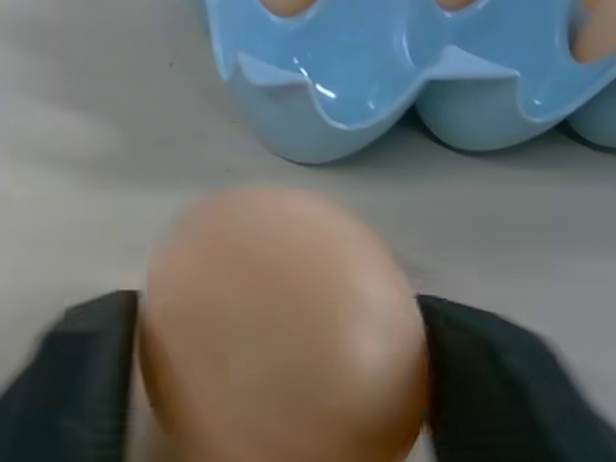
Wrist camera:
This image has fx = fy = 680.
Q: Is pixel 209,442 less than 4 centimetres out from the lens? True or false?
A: False
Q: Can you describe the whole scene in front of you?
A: A large, blurry brown egg fills the lower middle of the view, with your dark gripper fingers on either side of it. Behind it, a shiny light blue egg tray with scalloped edges sits on a pale grey surface. The tops of a few brownish objects, likely more eggs, show at the upper edge.
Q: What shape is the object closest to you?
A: Rounded, like an egg
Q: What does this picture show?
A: A brown egg is close to the camera between dark gripper fingers, with a glossy blue egg holder behind it on a pale surface.
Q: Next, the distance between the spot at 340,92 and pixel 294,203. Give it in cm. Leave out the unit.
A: 6
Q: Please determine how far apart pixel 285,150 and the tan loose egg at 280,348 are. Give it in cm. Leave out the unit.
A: 9
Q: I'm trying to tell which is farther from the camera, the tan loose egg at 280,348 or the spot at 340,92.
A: spot at 340,92
